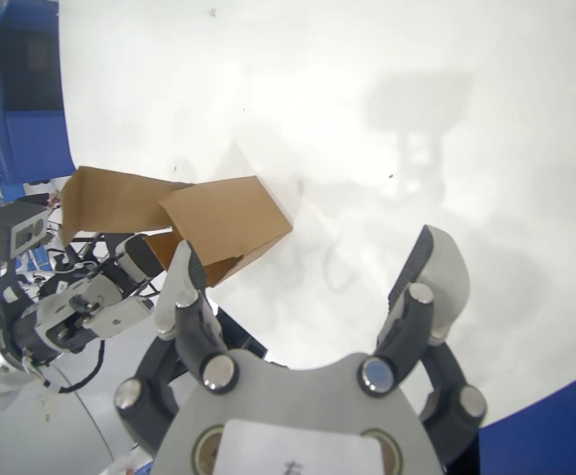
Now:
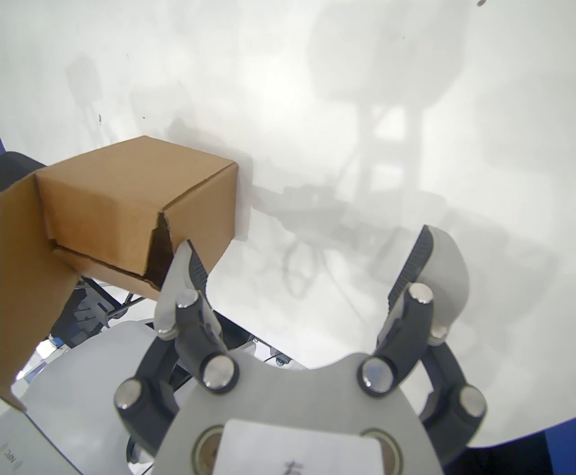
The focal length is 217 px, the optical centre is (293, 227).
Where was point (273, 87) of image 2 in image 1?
[288, 188]
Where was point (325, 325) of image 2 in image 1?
[303, 331]
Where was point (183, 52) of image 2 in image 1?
[241, 155]
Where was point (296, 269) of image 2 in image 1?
[288, 288]
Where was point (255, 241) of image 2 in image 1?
[265, 266]
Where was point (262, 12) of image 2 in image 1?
[287, 153]
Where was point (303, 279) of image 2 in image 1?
[292, 296]
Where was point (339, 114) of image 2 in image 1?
[319, 210]
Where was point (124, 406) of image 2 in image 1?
on the gripper
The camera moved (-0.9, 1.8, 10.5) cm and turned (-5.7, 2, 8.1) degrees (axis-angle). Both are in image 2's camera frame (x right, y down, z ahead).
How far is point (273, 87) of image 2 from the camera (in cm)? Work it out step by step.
In image 1: (288, 188)
Lens distortion: small
With the camera's turn undone = (288, 188) rotated by (5.7, -2, -8.1) degrees = (273, 167)
Parallax in y = 167 - 87 = 80 px
Pixels from centre = 167 - 227 = -60 px
Depth = (focal length × move down - pixels from centre × move ahead) / parallax = (217 × 1.8 - (-60) × 10.5) / 80 = (390.6 - (-630)) / 80 = 1020.6 / 80 = 12.8 cm
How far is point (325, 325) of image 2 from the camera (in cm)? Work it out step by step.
In image 1: (303, 331)
Lens distortion: small
With the camera's turn undone = (303, 331) rotated by (5.7, -2, -8.1) degrees = (308, 304)
Parallax in y = 304 - 325 = -21 px
Pixels from centre = 304 - 227 = 77 px
Depth = (focal length × move down - pixels from centre × move ahead) / parallax = (217 × 1.8 - 77 × 10.5) / (-21) = (390.6 - 808.5) / (-21) = -417.9 / (-21) = 19.9 cm
